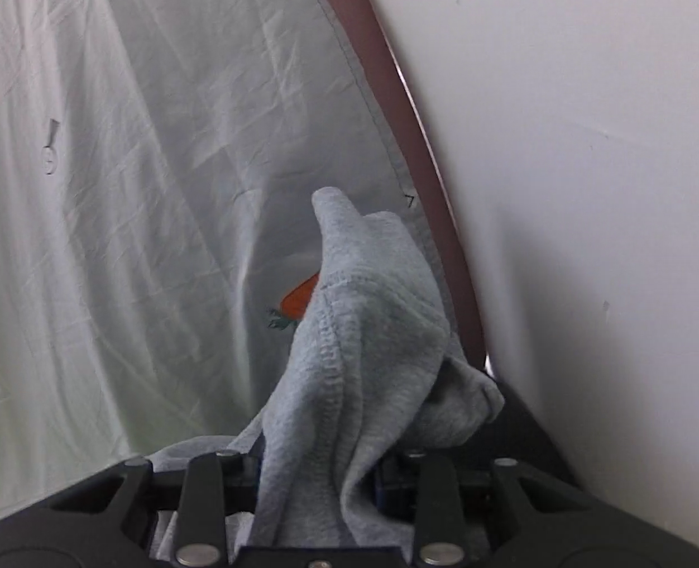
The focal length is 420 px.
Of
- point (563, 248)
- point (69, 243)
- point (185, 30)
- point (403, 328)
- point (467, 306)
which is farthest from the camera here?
point (467, 306)

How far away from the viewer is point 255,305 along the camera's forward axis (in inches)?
12.44

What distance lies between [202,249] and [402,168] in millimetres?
153

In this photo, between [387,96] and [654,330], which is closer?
[654,330]

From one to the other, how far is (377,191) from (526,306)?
128mm

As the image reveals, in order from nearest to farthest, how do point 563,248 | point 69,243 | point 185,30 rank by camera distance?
point 563,248 → point 185,30 → point 69,243

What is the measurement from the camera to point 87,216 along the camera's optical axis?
0.273 metres

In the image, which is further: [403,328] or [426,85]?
[426,85]

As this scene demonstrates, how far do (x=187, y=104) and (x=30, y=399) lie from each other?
0.401 m

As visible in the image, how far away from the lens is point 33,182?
0.271 metres

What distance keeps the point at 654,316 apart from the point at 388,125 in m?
0.207

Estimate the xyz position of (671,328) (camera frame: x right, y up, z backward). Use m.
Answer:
(0.108, -0.011, -0.107)

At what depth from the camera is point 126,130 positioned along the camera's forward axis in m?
0.249

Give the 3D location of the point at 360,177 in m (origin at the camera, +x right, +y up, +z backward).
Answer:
(0.008, 0.074, -0.283)

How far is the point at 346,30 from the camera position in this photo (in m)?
0.236

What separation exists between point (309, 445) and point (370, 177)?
0.225 metres

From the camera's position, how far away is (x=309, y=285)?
0.308 metres

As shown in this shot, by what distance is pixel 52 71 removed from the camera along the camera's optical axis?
0.233 metres

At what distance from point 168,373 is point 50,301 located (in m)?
0.136

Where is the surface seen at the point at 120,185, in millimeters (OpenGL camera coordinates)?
(-163, 76, -264)

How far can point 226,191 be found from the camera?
270mm

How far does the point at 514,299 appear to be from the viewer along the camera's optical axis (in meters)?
0.258

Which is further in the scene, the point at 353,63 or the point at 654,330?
the point at 353,63
